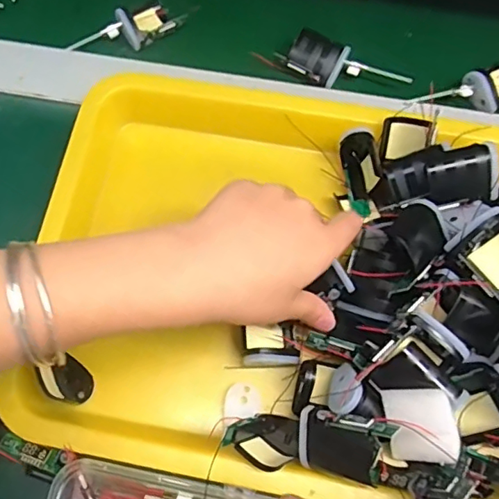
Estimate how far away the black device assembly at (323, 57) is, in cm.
41.3
